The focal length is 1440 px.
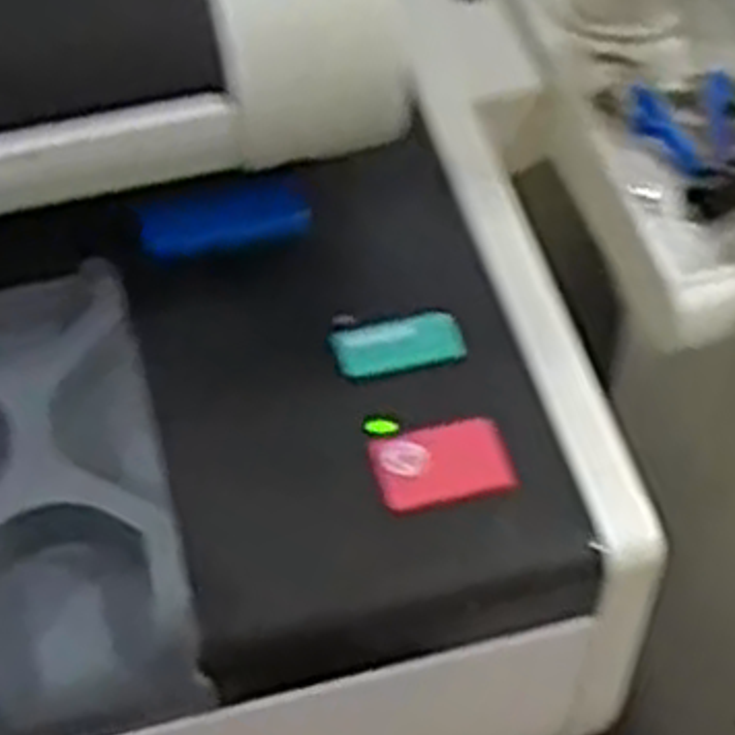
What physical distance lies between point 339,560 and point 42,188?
0.401ft

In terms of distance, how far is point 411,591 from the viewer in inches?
14.35

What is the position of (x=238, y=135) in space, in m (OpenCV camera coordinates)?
(-0.033, -0.059, 0.381)

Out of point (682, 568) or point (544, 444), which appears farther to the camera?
point (682, 568)

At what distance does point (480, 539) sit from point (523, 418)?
0.04 metres

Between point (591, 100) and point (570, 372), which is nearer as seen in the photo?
point (570, 372)

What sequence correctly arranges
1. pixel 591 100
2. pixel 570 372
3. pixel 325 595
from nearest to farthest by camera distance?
1. pixel 325 595
2. pixel 570 372
3. pixel 591 100

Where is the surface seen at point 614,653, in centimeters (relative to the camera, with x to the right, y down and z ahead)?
(7.1, 8.2, 40.8)

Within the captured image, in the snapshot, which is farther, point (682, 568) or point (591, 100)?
point (682, 568)

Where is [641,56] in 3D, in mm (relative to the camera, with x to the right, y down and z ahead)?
(144, -162, 779)

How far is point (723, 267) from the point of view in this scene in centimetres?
69.2

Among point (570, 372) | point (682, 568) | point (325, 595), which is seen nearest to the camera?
point (325, 595)

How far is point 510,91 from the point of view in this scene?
832 mm

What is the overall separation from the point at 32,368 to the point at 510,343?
0.13 m

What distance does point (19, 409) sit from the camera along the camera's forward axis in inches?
14.72

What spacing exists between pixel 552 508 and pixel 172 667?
0.11 metres

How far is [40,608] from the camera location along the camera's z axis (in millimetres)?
356

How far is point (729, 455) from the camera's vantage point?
955mm

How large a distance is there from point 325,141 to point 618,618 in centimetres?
15.2

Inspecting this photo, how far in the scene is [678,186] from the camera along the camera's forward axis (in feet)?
2.39

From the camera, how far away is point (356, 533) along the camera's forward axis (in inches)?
14.74

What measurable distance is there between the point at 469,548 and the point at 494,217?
0.12m

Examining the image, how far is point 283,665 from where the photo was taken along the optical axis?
1.198 feet
